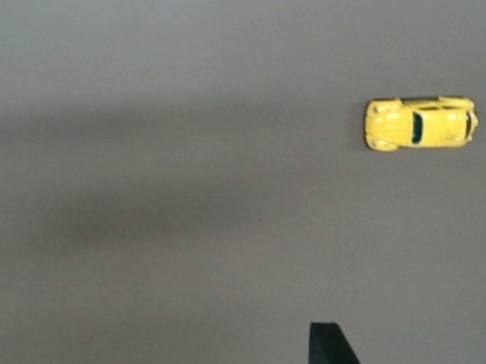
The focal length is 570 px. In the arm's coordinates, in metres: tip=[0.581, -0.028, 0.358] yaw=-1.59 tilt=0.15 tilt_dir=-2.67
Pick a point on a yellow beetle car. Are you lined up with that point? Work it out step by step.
Yellow beetle car: at (436, 121)
Where the gripper would land: (139, 102)
Gap right in the picture ≈ 0.258 m
Gap up in the picture ≈ -0.019 m
Picture right, in the arm's axes = (cos(yaw), sin(yaw)) = (cos(-1.59), sin(-1.59)) = (-0.019, -1.000)
Picture up, in the arm's axes = (-sin(yaw), cos(yaw)) = (1.000, -0.019)
Move = gap right × picture right + gap up × picture up = 0.258 × (-0.019, -1.000) + (-0.019) × (1.000, -0.019) = (-0.024, -0.258) m
Target = tip + move = (0.581, -0.028) + (-0.024, -0.258) = (0.557, -0.286) m
Length of the move = √((-0.024)² + (-0.258)²) = 0.259 m
Lined up (within 0.02 m)? 0.259 ≥ 0.02, so no
